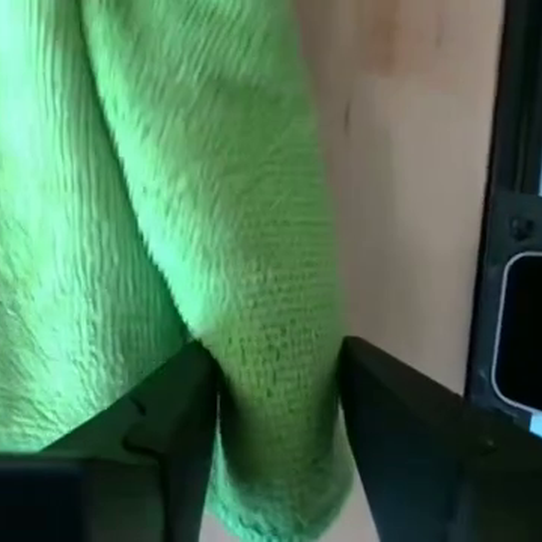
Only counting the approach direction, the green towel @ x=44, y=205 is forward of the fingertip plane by 1.0 cm.
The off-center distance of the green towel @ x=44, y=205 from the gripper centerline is 5.5 cm to the left.
